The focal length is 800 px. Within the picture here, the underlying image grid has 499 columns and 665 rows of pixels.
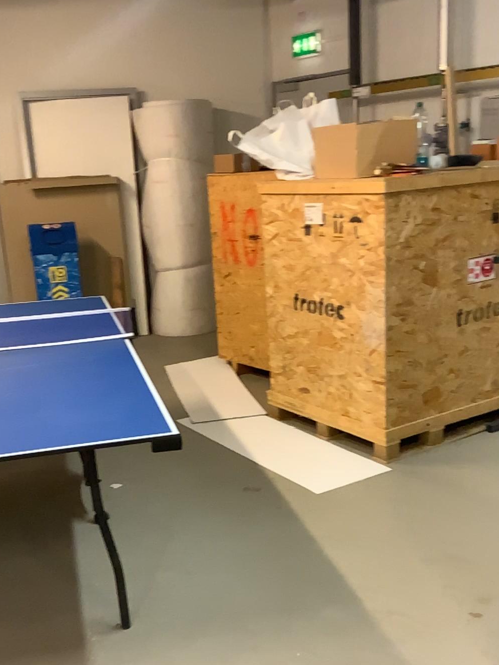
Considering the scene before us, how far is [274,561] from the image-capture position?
3.05 m

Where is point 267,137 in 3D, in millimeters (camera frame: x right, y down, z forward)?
(93, -1057, 4404)

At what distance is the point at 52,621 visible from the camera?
270 centimetres

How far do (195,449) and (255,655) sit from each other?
1877 mm

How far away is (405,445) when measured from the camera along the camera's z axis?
13.7ft

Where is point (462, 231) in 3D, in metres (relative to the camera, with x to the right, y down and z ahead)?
(1.07, -0.51, 4.08)

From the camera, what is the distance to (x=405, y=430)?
4.06m

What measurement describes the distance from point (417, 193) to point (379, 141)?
31 centimetres

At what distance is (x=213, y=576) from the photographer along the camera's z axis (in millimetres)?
2954

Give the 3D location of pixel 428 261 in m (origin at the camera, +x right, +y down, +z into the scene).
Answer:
(0.88, -0.35, 3.97)

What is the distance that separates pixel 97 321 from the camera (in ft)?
12.0

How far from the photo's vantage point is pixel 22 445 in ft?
7.45

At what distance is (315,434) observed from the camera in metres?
4.41

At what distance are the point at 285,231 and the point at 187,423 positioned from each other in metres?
1.25

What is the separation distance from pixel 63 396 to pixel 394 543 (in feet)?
4.68

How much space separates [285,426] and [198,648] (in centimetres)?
212

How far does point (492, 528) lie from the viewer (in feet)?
10.6

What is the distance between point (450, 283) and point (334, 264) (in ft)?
1.97
